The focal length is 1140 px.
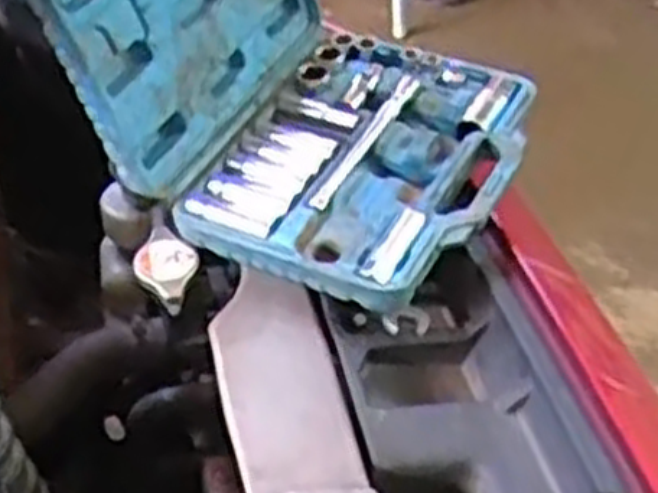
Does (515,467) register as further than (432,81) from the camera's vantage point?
No

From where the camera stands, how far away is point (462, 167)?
2.566 ft

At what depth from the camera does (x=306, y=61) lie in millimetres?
853

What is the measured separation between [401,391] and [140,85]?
0.845 ft

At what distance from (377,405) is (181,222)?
182 millimetres

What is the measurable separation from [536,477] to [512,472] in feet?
0.045

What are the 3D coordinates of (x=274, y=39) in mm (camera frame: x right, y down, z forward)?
(-40, -155, 851)

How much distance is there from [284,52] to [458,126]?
0.467 feet

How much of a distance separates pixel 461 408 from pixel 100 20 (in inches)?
12.95

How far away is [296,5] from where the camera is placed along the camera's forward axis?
2.807 feet

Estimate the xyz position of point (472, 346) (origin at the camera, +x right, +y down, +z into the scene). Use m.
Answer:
(0.091, 0.064, 0.739)

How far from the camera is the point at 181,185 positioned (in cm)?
76.6

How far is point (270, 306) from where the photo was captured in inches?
28.81

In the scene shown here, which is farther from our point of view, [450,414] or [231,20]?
[231,20]

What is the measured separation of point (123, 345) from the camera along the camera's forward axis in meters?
0.771

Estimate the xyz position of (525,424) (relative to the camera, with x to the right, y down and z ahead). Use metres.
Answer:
(0.116, 0.105, 0.687)

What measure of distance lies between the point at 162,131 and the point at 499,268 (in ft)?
0.785

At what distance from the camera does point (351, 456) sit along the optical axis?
65.2 cm

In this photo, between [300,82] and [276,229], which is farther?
[300,82]

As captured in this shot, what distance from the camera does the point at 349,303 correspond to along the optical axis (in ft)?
2.388

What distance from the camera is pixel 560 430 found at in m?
0.675
